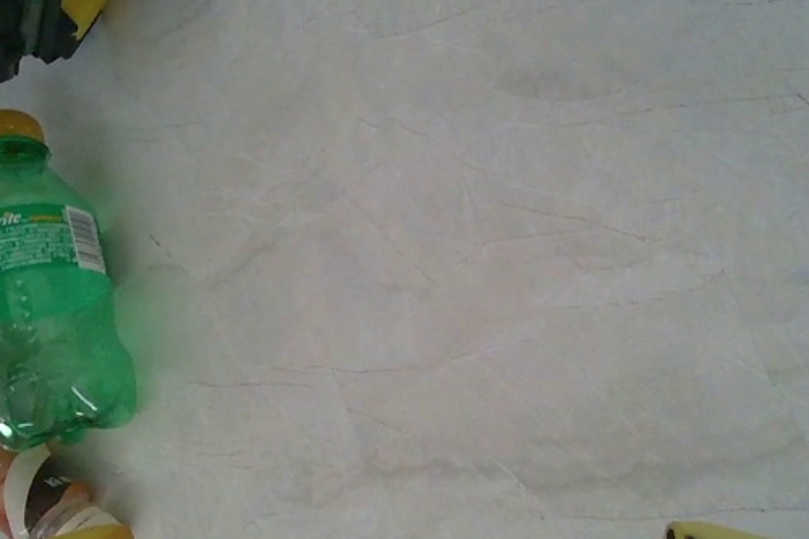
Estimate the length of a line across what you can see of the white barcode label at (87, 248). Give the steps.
Physical span ≈ 2.9 cm
Edge pixels: (78, 210), (93, 270)
Span in pixels = √((93 − 78)² + (270 − 210)²) = 62 px
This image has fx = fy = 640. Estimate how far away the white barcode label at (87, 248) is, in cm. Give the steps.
Distance = focal length × physical span ÷ span in pixels = 640 × 2.9 ÷ 62 = 29.9 cm
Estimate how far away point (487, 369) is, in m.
0.244
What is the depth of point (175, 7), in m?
0.321
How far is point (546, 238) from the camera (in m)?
0.240
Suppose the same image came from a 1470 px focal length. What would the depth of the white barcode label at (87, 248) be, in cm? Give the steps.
Distance = focal length × physical span ÷ span in pixels = 1470 × 2.9 ÷ 62 = 68.8 cm
